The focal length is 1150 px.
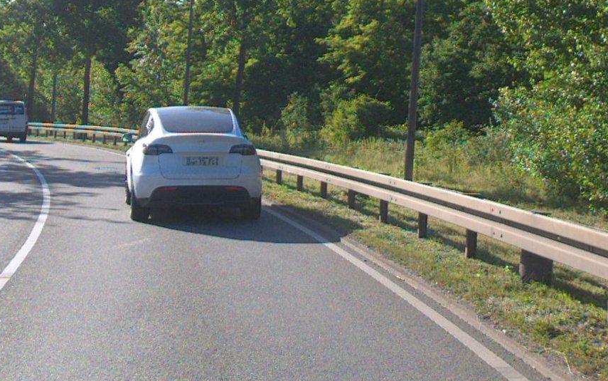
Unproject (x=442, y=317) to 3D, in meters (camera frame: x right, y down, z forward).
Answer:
(1.04, 0.91, 8.80)

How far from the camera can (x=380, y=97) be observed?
2234 inches

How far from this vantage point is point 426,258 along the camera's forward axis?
11.5m

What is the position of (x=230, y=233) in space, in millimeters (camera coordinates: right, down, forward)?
(-961, 527, 15008)

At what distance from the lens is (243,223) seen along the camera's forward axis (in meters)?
16.1

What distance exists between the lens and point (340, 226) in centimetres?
1516

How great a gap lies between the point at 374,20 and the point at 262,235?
4108 centimetres

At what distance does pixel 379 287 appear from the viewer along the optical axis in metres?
10.3

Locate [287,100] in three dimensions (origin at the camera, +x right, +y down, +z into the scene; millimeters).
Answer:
(-929, -4863, 64895)

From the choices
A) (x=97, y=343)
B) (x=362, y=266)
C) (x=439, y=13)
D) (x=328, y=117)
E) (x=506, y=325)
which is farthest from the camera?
(x=439, y=13)

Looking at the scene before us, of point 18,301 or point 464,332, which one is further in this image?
point 18,301

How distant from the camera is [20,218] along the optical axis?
1684 cm

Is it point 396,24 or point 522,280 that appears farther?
point 396,24

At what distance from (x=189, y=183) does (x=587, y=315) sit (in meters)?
8.39

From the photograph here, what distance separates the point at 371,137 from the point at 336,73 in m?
18.4

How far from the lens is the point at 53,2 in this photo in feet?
170

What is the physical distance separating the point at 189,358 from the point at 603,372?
2.47 m

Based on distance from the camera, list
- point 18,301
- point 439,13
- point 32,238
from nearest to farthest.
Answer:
point 18,301 < point 32,238 < point 439,13

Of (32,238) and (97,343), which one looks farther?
(32,238)

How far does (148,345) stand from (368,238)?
20.6 ft

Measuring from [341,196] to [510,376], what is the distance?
526 inches

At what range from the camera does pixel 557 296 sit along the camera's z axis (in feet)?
29.8

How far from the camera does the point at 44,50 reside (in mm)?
64223
